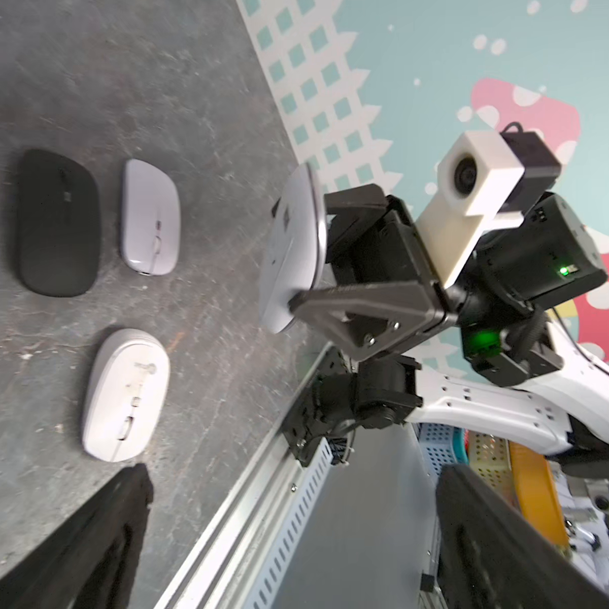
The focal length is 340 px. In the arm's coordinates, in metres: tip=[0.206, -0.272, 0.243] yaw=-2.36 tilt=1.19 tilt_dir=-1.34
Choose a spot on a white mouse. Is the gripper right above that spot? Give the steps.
White mouse: pixel (129, 375)
Where the gripper would land: (8, 479)
Offset right in the picture: about 0.051 m
Offset up in the picture: about 0.069 m
Picture right, in the arm's axes = (cos(yaw), sin(yaw)) = (cos(-2.36), sin(-2.36)) = (-0.710, -0.704)
Picture up, in the arm's axes = (-sin(yaw), cos(yaw)) = (0.704, -0.710)
Move = offset right * picture right + offset up * picture up = 0.051 * (-0.710, -0.704) + 0.069 * (0.704, -0.710) = (0.012, -0.085) m
New position = tip + move = (0.206, -0.272) + (0.012, -0.085) = (0.218, -0.357) m
Length of the move = sqrt(0.012^2 + (-0.085)^2) = 0.086 m
Lined up (within 0.02 m)? 0.086 >= 0.02, so no
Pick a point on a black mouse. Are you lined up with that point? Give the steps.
Black mouse: pixel (58, 206)
Where the gripper would land: (8, 479)
Offset right in the picture: about -0.029 m (measured in the arm's xy plane; from this camera angle, the point appears right of the landing spot)
Offset up in the picture: about 0.175 m
Picture right, in the arm's axes = (cos(yaw), sin(yaw)) = (cos(-2.36), sin(-2.36)) = (-0.710, -0.704)
Picture up, in the arm's axes = (-sin(yaw), cos(yaw)) = (0.704, -0.710)
Move = offset right * picture right + offset up * picture up = -0.029 * (-0.710, -0.704) + 0.175 * (0.704, -0.710) = (0.144, -0.104) m
New position = tip + move = (0.206, -0.272) + (0.144, -0.104) = (0.350, -0.376) m
Length of the move = sqrt(0.144^2 + (-0.104)^2) = 0.178 m
Lined up (within 0.02 m)? 0.178 >= 0.02, so no
